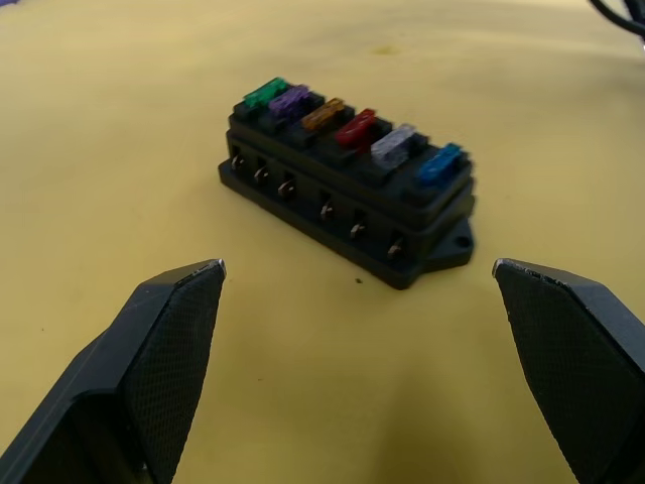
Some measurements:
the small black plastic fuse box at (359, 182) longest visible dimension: 10.4 cm.
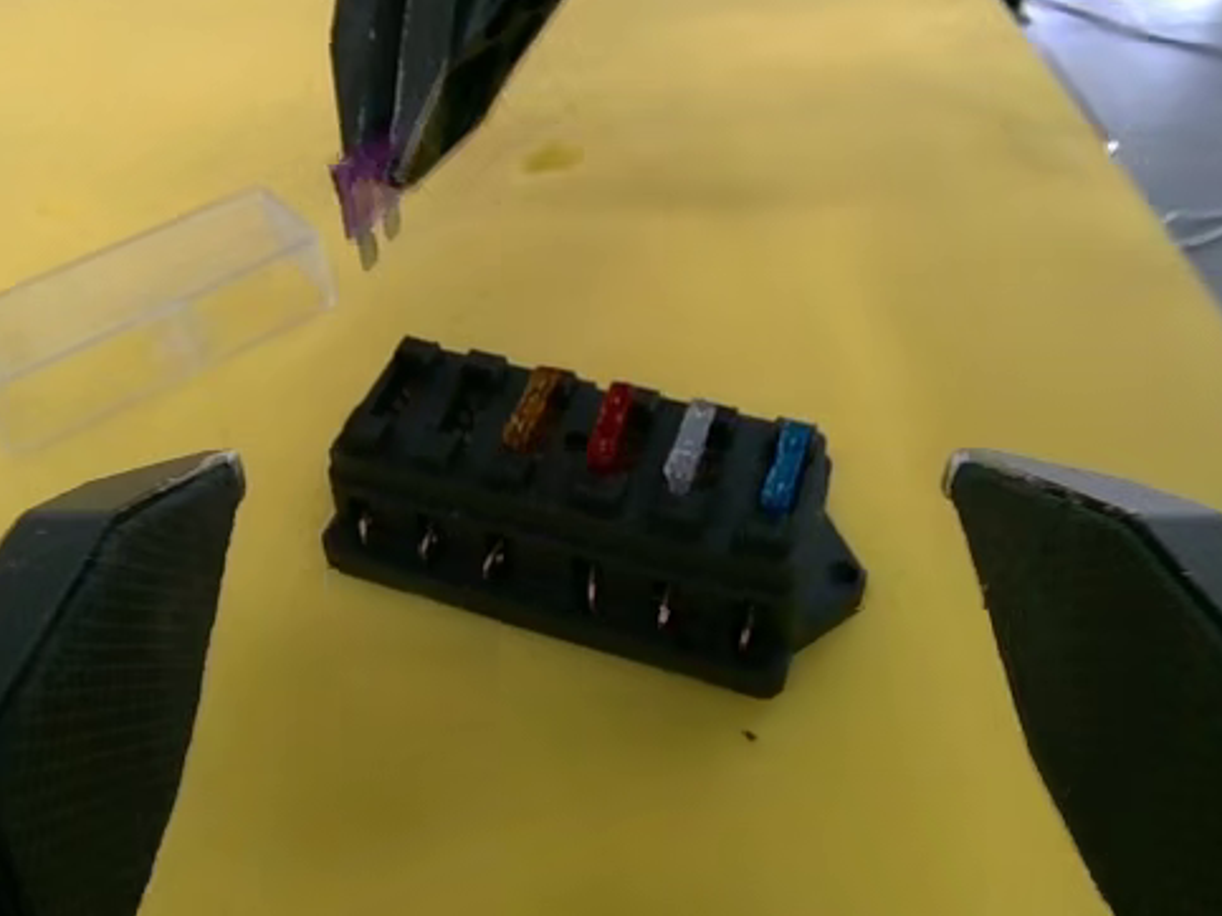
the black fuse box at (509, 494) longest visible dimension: 10.6 cm.
